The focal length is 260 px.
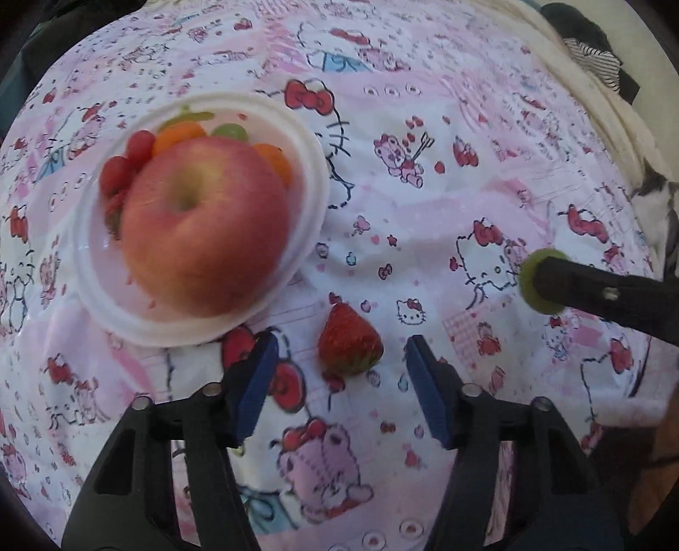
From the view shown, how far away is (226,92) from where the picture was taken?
163 mm

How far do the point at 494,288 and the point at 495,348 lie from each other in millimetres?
40

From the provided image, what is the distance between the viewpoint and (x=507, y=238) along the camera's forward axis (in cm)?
16.5

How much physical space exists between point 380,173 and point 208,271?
5.56 inches

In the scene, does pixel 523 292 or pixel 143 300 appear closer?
pixel 523 292

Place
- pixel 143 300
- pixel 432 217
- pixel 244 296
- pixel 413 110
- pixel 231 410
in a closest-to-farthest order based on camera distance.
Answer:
1. pixel 231 410
2. pixel 244 296
3. pixel 143 300
4. pixel 432 217
5. pixel 413 110

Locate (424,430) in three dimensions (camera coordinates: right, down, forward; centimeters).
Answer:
(4.8, 9.1, 12.4)

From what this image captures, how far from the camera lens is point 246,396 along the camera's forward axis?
0.243 ft

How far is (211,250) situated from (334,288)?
0.08 metres

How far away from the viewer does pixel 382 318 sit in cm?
14.9

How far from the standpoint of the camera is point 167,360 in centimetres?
12.3

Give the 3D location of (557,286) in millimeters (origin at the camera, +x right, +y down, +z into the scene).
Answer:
(91, 6, 82)

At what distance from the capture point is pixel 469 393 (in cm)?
7.2

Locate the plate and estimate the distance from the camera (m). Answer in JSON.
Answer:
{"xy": [314, 178], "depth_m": 0.155}

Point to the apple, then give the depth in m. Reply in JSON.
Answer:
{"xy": [203, 224], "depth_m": 0.079}

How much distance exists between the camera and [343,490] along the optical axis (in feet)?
0.35

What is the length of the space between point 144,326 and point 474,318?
0.20m

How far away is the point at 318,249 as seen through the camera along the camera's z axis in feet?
0.51

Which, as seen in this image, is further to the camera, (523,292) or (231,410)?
(523,292)
